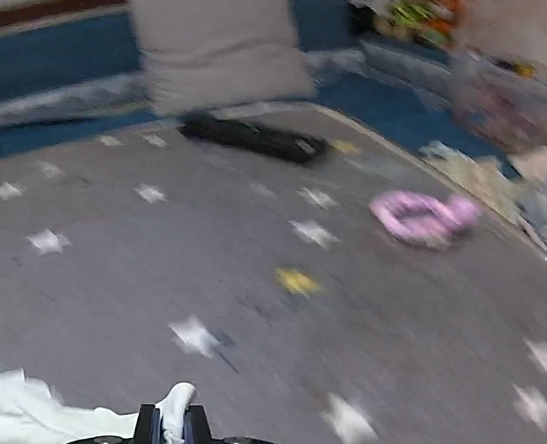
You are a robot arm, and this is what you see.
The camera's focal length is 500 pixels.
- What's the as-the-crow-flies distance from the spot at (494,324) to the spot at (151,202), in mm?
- The distance is about 234 millimetres.
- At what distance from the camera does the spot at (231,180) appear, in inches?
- Close to 14.5 inches.
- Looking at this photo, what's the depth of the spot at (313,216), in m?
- Approximately 0.327 metres.
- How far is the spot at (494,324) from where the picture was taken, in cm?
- Looks like 24.5 centimetres.
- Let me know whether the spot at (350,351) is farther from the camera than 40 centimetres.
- no
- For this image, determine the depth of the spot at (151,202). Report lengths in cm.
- That's 34.1 centimetres.
